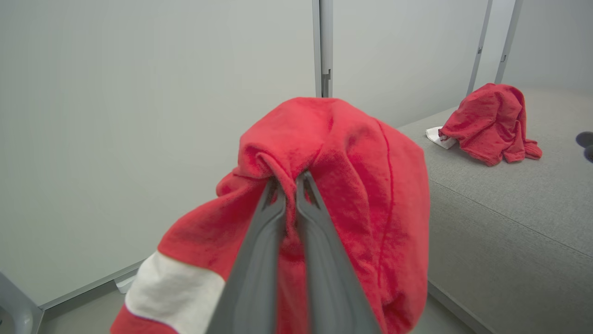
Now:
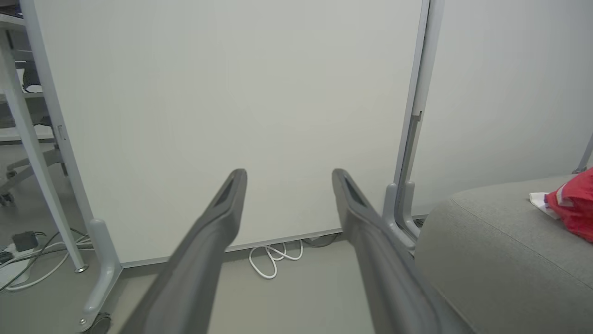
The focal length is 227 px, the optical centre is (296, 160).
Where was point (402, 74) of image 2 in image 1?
[304, 33]
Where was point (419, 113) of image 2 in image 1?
[327, 71]
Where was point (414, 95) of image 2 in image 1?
[320, 53]
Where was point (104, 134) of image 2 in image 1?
out of view
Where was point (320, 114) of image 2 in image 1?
[227, 88]
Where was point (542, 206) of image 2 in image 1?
[437, 139]
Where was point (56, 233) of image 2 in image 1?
out of view
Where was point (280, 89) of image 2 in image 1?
[170, 66]
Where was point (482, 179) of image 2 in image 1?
[394, 123]
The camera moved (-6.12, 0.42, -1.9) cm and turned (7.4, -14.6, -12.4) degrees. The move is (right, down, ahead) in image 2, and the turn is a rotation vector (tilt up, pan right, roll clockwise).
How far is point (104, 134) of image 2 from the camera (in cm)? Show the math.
Match in image 1: out of view, so can't triangulate
Estimated depth ≈ 56.1 cm
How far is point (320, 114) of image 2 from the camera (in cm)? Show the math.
Match in image 1: (227, 88)
Lens distortion: small
Without the rotation = (227, 88) rotated by (-7.4, 14.6, 12.4) degrees = (300, 115)
Disparity in x = 300 - 320 = -20 px
Pixels from centre = 300 - 296 = 4 px
Depth = (focal length * move right - pixels from centre * move ahead) / disparity = (227 * (-6.12) - 4 * (-1.9)) / (-20) = (-1389.24 - (-7.6)) / (-20) = -1381.64 / (-20) = 69.1 cm
